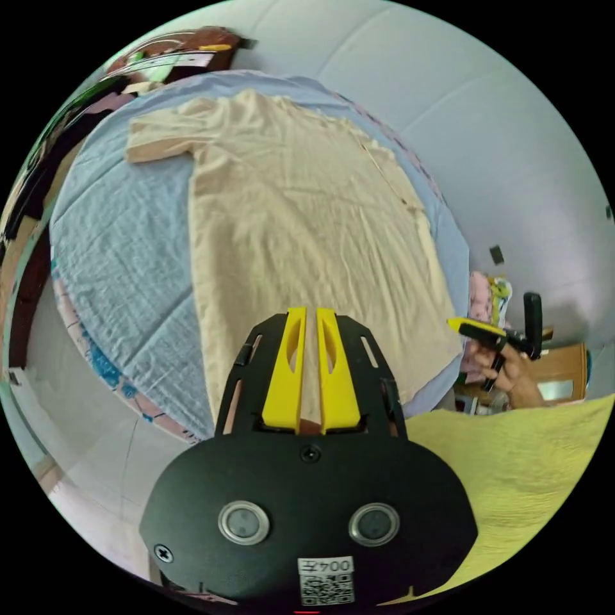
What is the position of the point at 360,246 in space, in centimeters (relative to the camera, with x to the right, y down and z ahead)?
(9.1, -12.0, 30.4)

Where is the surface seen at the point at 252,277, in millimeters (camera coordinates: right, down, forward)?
(-70, -43, 209)

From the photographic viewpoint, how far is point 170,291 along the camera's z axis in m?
0.165

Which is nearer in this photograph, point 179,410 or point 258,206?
point 179,410

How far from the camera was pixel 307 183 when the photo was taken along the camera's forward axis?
27.1 cm

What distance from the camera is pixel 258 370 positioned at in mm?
77

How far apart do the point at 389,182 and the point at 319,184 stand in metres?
0.283

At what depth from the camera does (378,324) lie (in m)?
0.294

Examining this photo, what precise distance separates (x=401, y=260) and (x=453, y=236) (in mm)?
546

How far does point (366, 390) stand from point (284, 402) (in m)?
0.034

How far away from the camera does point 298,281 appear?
237 millimetres

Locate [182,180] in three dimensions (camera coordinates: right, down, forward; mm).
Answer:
(-185, -191, 178)

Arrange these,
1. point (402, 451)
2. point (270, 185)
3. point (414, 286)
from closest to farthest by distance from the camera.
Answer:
1. point (402, 451)
2. point (270, 185)
3. point (414, 286)

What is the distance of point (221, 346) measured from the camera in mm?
173

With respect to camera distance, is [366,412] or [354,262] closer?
[366,412]

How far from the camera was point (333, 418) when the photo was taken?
6.1 centimetres

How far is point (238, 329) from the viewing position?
18.8 cm

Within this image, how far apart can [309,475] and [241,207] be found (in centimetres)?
27.5

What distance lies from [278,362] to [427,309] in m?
0.418

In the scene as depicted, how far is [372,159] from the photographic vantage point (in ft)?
1.312

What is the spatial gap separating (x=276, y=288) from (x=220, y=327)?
83mm

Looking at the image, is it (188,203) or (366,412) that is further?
(188,203)

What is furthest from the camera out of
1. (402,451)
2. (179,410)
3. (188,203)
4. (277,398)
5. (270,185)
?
(270,185)
